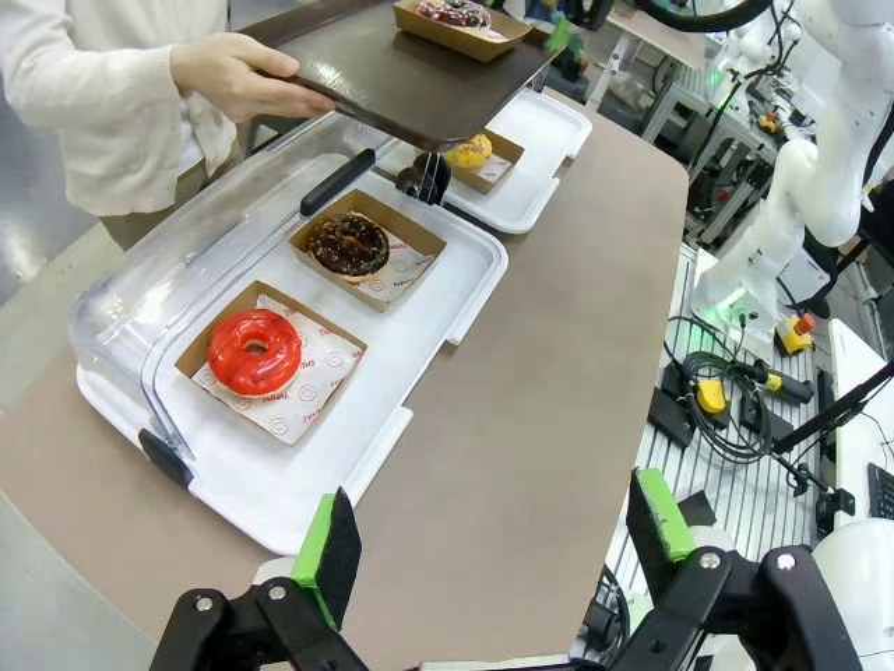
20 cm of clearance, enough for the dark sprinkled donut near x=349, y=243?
yes
